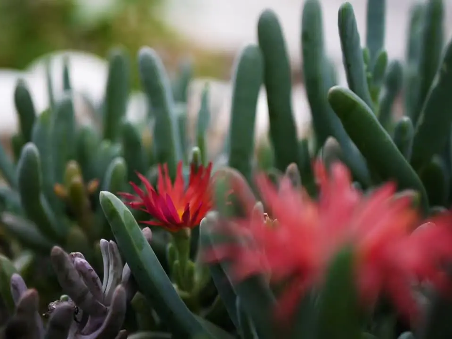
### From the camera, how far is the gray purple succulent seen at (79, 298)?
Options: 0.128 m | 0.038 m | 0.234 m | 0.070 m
0.234 m

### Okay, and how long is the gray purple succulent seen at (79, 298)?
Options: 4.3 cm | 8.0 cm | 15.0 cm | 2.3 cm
4.3 cm

